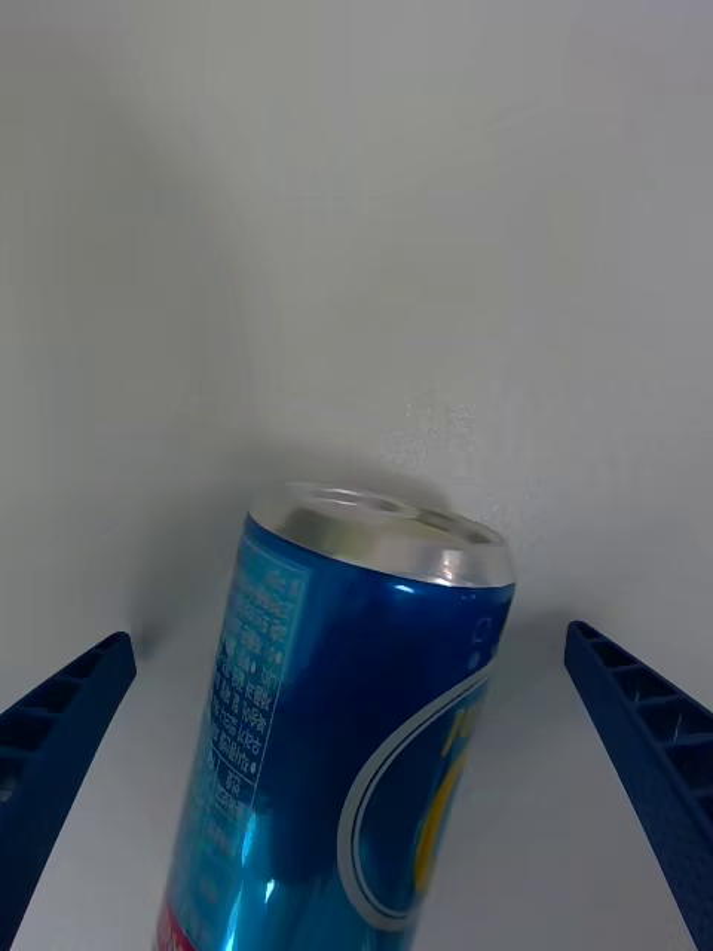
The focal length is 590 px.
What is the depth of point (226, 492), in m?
0.138
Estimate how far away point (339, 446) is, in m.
0.138
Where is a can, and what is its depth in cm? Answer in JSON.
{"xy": [349, 728], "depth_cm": 9.1}
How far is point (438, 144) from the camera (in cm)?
13.3
